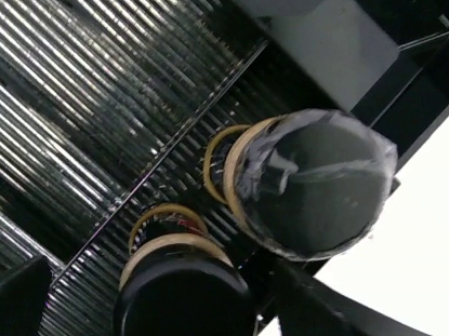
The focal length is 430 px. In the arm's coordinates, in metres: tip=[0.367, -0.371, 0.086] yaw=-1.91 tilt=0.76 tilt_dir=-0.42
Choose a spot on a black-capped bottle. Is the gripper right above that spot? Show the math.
Black-capped bottle: at (186, 323)
Where the gripper would land: (158, 266)
Gap right in the picture ≈ 0.006 m
Gap up in the picture ≈ -0.006 m
Picture right, in the arm's axes = (cos(yaw), sin(yaw)) = (cos(-1.91), sin(-1.91)) = (-0.333, -0.943)
Picture up, in the arm's axes = (-sin(yaw), cos(yaw)) = (0.943, -0.333)
Move = gap right × picture right + gap up × picture up = 0.006 × (-0.333, -0.943) + (-0.006) × (0.943, -0.333) = (-0.008, -0.004) m
Target = tip + move = (0.367, -0.371) + (-0.008, -0.004) = (0.359, -0.375) m
Distance to move = √((-0.008)² + (-0.004)²) = 0.009 m
Lined up (within 0.02 m)? 0.009 < 0.02, so yes
